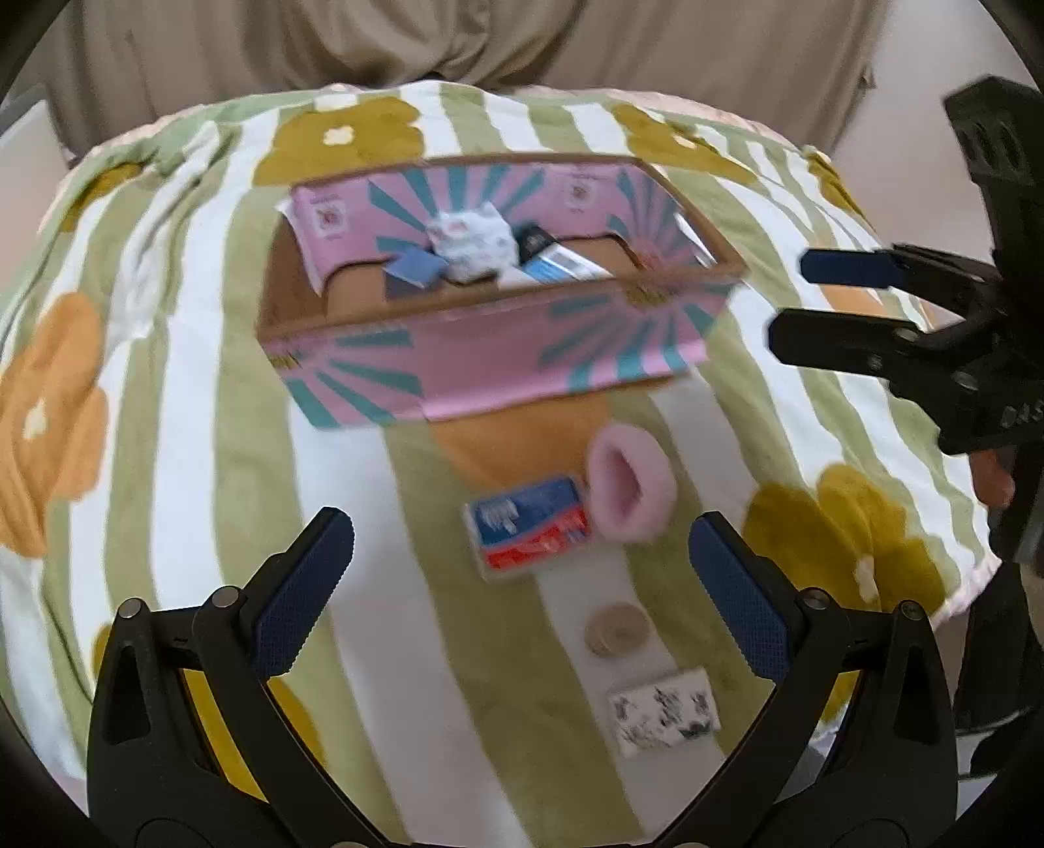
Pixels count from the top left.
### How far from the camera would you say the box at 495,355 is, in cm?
Around 23.8 centimeters.

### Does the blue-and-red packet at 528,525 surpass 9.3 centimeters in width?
no

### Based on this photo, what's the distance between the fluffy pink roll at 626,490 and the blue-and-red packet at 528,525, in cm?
roughly 6.4 centimeters

